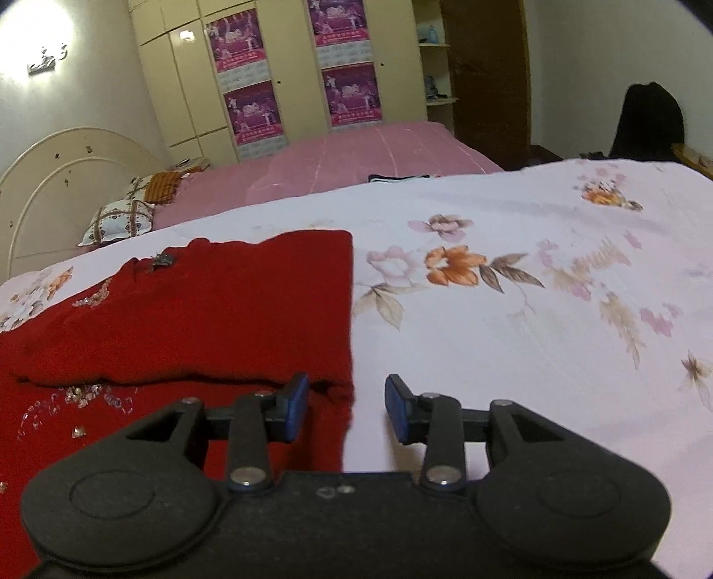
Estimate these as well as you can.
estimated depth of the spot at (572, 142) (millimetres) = 2042
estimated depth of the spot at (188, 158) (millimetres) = 2196
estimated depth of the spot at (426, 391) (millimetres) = 185
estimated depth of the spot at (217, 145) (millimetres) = 2169
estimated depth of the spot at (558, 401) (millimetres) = 158
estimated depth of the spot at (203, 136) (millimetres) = 2105
